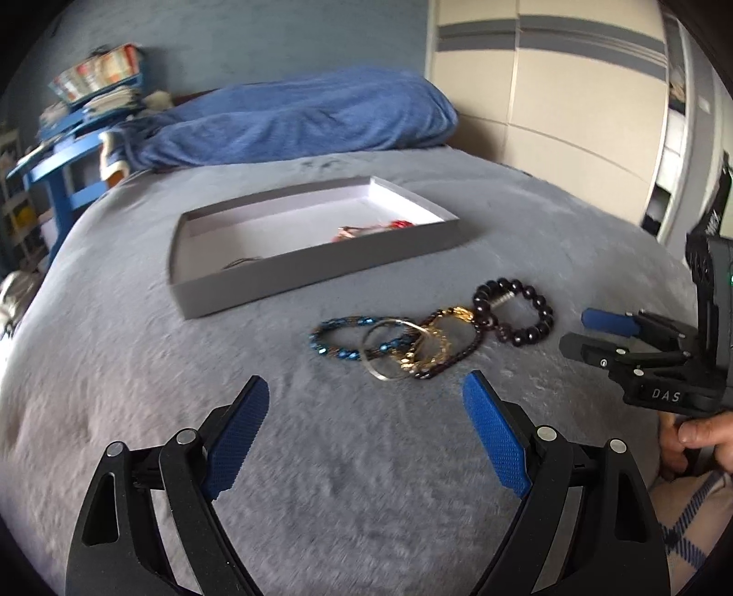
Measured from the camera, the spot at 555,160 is 40.9 inches away.
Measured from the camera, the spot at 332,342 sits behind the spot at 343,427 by 2.0 inches.
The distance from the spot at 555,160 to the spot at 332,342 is 58.1 inches.
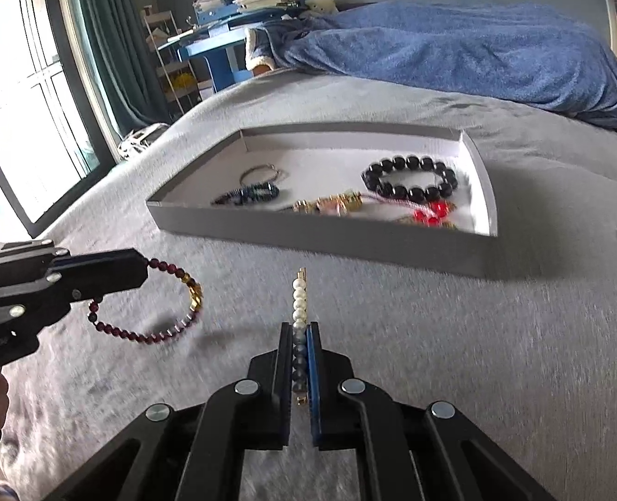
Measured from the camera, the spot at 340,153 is 12.6 inches away.
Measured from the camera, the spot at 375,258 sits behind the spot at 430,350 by 2.0 inches.
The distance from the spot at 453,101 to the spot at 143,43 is 80.2 inches.
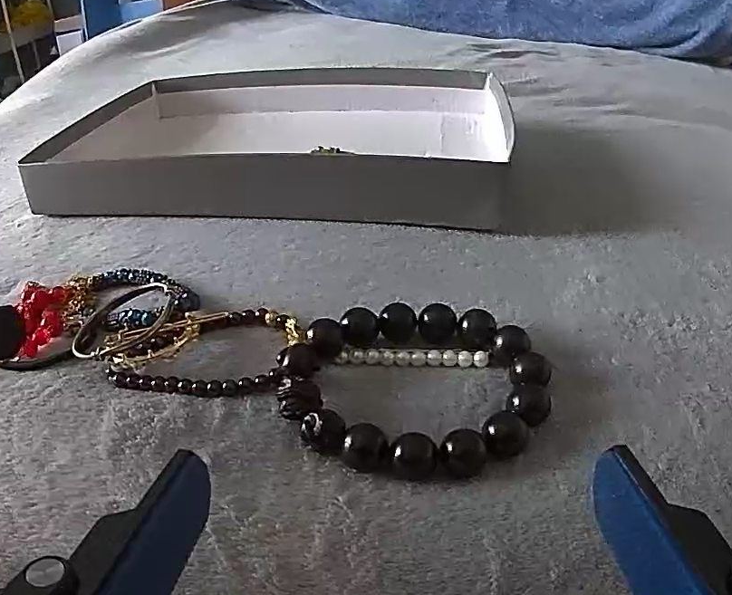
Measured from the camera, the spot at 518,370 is 7.0 inches away.
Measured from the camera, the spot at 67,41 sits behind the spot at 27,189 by 55.8 inches.
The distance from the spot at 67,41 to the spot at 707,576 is 89.0 inches.
